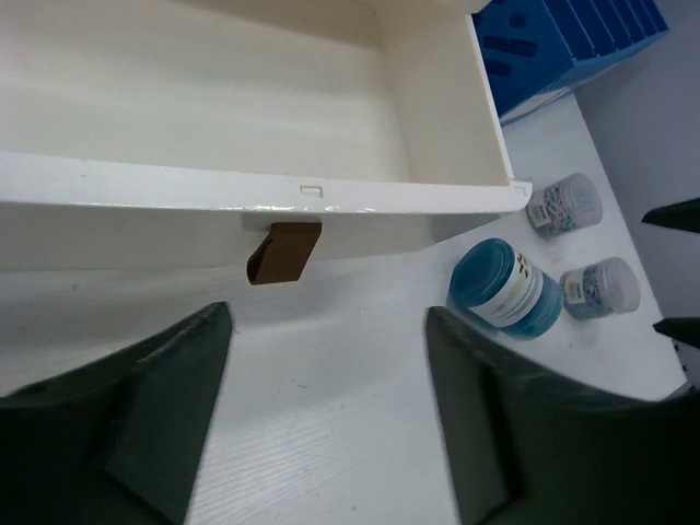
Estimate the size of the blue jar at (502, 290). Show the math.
Actual size ≈ 9.2 cm
Edge pixels: (461, 259), (550, 327)
Size in pixels = √((550 - 461)² + (327 - 259)²) = 112 px
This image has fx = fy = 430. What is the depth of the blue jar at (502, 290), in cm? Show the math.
Depth = focal length · actual size / size in pixels = 430 · 9.2 / 112 = 35.3 cm
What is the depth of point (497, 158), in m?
0.22
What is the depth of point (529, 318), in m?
0.35
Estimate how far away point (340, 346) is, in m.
0.31
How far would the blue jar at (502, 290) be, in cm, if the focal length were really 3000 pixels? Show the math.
Depth = focal length · actual size / size in pixels = 3000 · 9.2 / 112 = 246.4 cm
